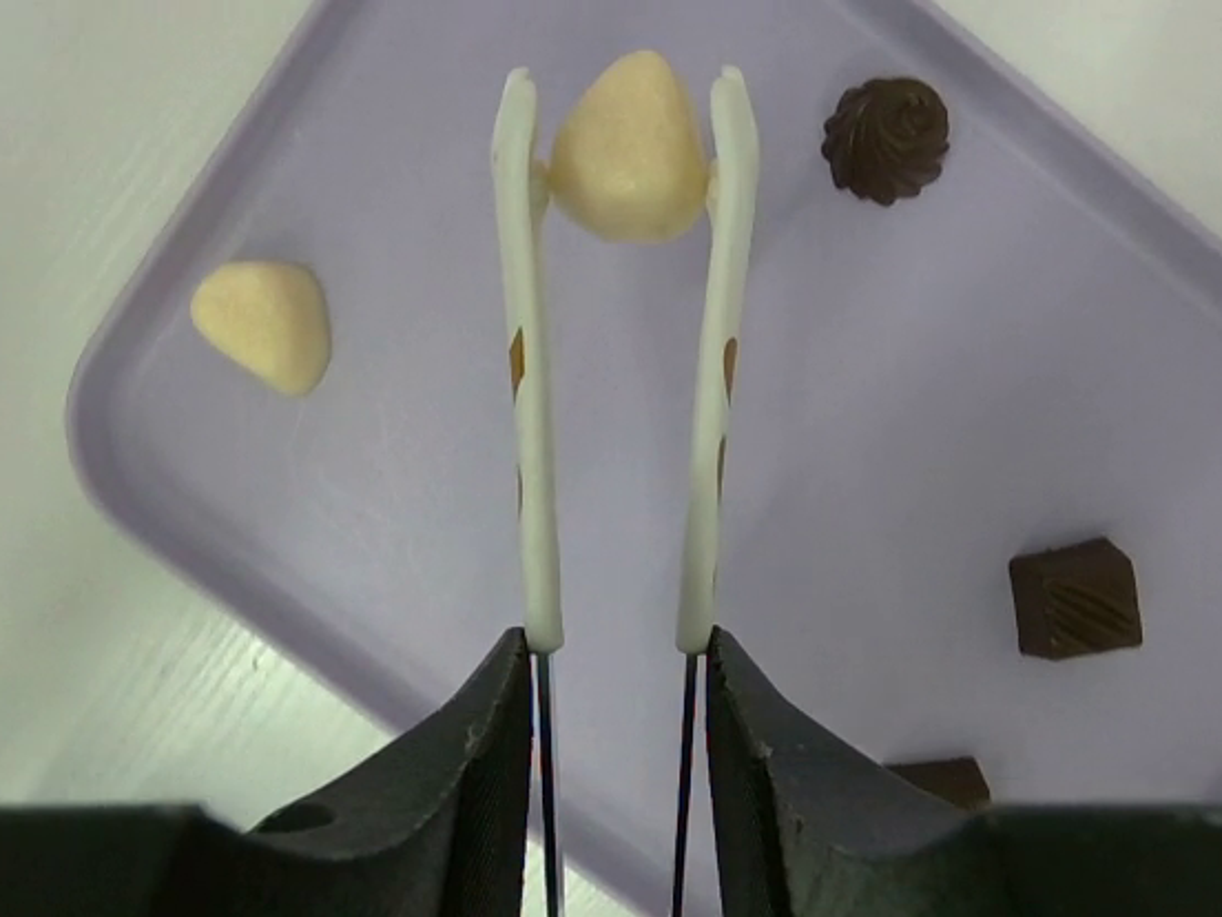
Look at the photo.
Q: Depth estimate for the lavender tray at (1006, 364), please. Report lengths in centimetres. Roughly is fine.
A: Estimated at 22cm.
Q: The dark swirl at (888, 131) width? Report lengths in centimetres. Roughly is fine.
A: Something like 3cm.
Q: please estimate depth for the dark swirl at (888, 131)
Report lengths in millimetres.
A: 198mm from the camera.
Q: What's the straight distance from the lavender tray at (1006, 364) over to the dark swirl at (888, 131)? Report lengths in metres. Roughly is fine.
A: Estimated: 0.06m.
